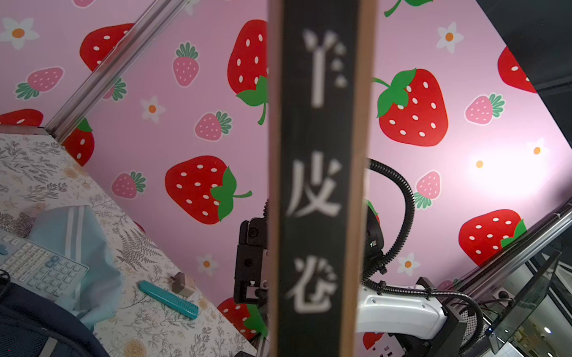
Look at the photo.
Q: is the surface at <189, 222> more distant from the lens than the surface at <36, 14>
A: Yes
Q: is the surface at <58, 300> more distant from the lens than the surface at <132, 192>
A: No
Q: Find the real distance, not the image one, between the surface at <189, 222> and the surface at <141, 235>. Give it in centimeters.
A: ~11.6 cm
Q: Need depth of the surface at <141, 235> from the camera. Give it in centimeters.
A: ~70.6 cm
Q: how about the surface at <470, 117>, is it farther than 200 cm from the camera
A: No
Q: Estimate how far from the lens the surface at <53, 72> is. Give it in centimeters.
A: ~64.5 cm
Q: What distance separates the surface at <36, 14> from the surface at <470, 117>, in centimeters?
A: ~90.9 cm
